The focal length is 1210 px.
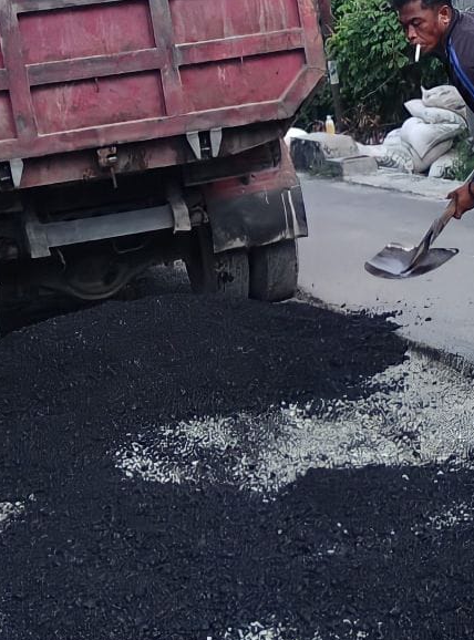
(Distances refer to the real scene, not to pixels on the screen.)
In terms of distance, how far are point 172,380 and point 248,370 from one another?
37 cm

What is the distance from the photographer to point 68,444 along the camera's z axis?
17.1ft

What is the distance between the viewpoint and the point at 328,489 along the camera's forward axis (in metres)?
4.25

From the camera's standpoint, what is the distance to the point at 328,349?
6.04 meters

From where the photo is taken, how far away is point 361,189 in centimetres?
1413

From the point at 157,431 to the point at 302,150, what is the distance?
40.0 ft

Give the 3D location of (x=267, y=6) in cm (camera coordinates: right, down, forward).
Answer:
(16, -161, 623)

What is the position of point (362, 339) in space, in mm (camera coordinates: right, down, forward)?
(648, 100, 6235)

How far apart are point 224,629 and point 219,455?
153cm

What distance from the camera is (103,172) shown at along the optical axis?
20.4 ft

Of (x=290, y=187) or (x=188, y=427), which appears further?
(x=290, y=187)

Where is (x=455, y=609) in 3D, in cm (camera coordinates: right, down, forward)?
(59, 78, 325)

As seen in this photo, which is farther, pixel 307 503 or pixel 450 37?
pixel 450 37

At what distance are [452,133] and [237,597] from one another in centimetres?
1178

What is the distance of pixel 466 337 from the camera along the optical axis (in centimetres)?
625

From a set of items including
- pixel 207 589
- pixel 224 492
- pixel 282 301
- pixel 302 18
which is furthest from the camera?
pixel 282 301

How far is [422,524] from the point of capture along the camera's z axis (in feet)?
12.7

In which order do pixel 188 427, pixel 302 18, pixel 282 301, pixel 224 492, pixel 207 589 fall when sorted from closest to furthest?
1. pixel 207 589
2. pixel 224 492
3. pixel 188 427
4. pixel 302 18
5. pixel 282 301

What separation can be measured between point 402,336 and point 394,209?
5546mm

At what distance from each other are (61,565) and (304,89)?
10.3 feet

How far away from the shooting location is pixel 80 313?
641 cm

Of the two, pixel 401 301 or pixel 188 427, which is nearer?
pixel 188 427

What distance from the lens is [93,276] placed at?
7.17 metres
